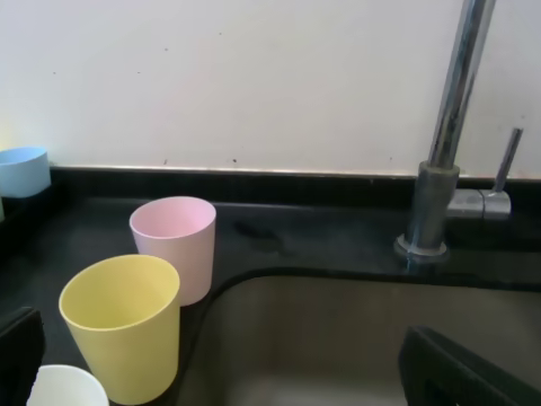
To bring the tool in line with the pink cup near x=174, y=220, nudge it left.
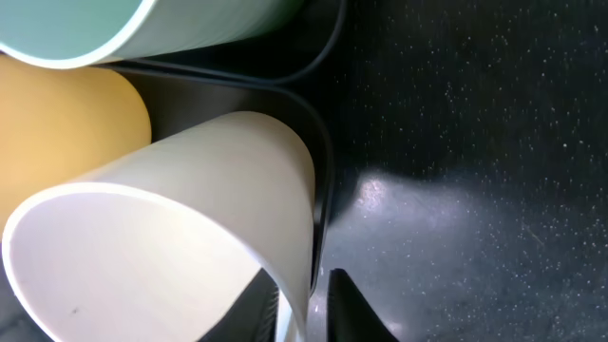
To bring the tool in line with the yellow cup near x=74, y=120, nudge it left.
